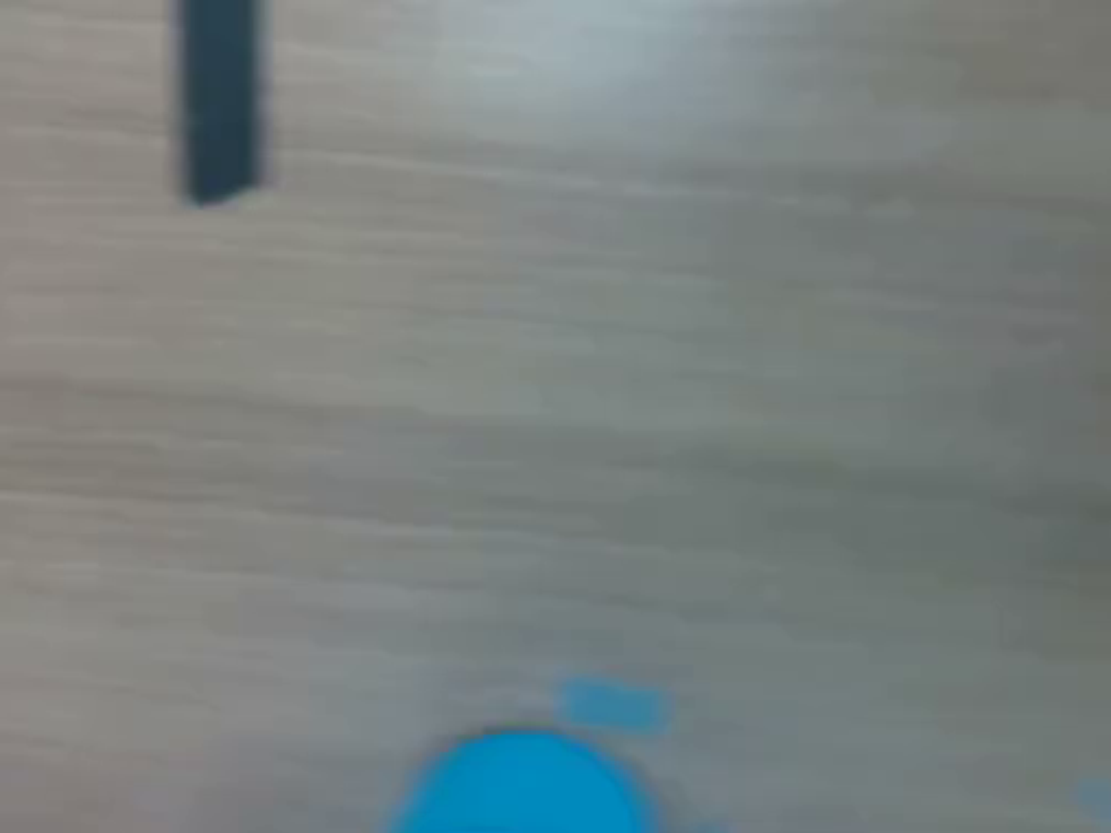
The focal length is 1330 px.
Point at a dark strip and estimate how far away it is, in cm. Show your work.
Location: (219, 119)
Opposite edges: (182, 102), (259, 102)
Apparent size = 259 - 182 = 77 px
Physical size ≈ 2.0 cm
Depth = focal length * physical size / apparent size = 1330 * 2.0 / 77 = 34.5 cm
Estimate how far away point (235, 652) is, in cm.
42.3
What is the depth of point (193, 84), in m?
0.356
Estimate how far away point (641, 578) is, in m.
0.405
